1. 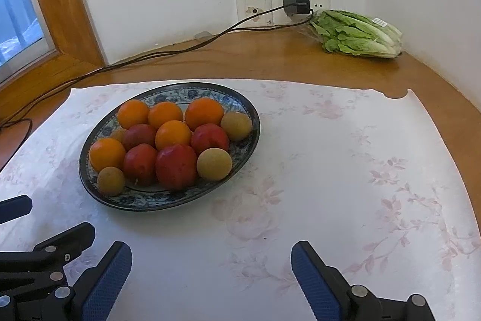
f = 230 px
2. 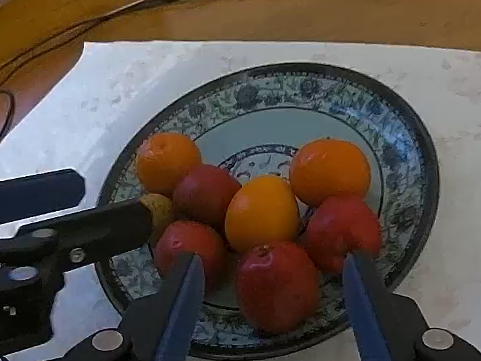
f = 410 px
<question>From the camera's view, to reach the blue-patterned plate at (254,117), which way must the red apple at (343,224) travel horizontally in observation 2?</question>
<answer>left</answer>
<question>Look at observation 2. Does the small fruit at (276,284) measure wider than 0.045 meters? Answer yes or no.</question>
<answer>no</answer>
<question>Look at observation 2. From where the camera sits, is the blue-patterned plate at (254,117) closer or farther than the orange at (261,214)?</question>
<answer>farther</answer>
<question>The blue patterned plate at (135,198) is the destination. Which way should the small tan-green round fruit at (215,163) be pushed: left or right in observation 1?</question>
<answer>left</answer>
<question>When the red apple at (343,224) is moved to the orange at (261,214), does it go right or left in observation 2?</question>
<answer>left</answer>
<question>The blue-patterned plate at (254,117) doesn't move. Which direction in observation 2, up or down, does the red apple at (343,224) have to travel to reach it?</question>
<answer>up</answer>
